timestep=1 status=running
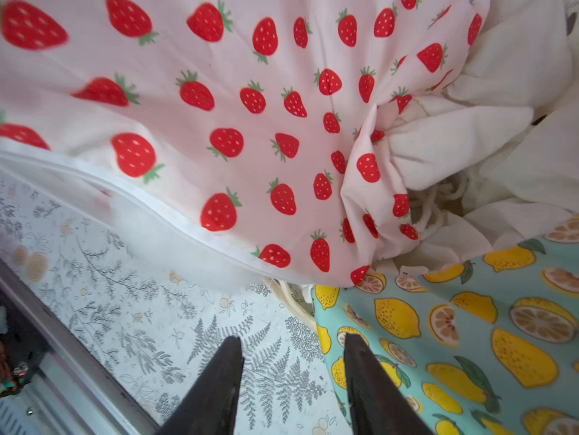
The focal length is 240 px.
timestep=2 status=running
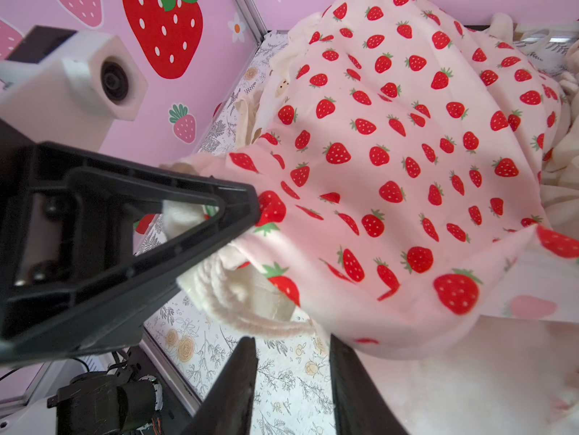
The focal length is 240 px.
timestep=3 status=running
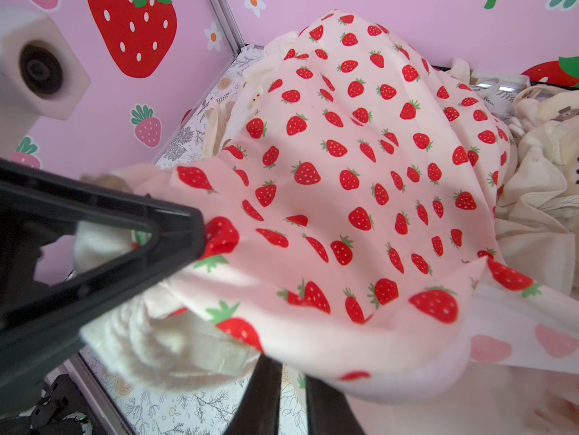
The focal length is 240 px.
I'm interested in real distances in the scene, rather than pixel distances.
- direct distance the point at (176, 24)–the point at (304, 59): 48 centimetres
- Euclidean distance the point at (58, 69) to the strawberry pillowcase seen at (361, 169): 19 centimetres
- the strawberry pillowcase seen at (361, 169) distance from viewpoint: 20 centimetres
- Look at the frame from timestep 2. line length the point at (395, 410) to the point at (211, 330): 32 centimetres
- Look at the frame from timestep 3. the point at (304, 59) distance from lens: 25 centimetres
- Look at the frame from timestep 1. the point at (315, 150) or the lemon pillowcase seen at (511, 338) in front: the lemon pillowcase seen at (511, 338)
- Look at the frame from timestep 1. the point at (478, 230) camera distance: 16 centimetres
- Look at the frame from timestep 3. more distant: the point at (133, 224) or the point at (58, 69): the point at (58, 69)
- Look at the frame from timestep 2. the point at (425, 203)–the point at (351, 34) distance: 19 centimetres
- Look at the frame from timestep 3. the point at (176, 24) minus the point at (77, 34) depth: 12 centimetres
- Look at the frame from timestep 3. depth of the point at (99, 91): 48 centimetres
